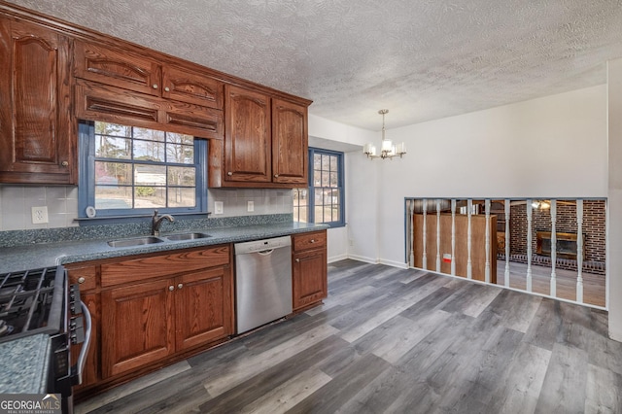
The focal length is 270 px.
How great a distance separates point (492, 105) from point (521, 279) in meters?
3.38

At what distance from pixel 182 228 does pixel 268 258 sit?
0.88 m

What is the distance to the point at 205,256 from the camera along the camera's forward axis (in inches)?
83.0

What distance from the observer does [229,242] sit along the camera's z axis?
224cm

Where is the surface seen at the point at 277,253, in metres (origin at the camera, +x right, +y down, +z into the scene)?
(-0.32, 0.44, 2.54)

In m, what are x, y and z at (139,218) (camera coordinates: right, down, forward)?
(-1.48, 0.10, 2.32)

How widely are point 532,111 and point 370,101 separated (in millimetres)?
1938

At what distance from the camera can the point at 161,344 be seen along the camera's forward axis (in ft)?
6.29

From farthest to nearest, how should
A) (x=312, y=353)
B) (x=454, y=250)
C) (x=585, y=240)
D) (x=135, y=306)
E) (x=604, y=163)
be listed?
1. (x=585, y=240)
2. (x=454, y=250)
3. (x=604, y=163)
4. (x=312, y=353)
5. (x=135, y=306)

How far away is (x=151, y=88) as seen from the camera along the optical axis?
6.96ft

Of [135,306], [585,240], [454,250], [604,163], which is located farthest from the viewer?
[585,240]

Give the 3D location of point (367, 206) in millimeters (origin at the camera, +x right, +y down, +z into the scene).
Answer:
(1021, -9, 4844)

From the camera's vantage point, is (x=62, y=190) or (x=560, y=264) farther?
(x=560, y=264)

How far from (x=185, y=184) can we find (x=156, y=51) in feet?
3.74

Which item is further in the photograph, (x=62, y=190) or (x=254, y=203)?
(x=254, y=203)

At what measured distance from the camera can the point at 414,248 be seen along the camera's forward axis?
4.54 m

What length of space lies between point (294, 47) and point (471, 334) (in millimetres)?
2867

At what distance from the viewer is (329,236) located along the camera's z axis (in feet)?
16.0

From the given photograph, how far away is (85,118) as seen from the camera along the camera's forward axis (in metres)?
1.87

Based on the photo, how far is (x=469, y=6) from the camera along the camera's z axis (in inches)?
65.7

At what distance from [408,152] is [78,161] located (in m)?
4.11

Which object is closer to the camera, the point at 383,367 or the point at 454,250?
the point at 383,367

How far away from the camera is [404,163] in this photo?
4434mm
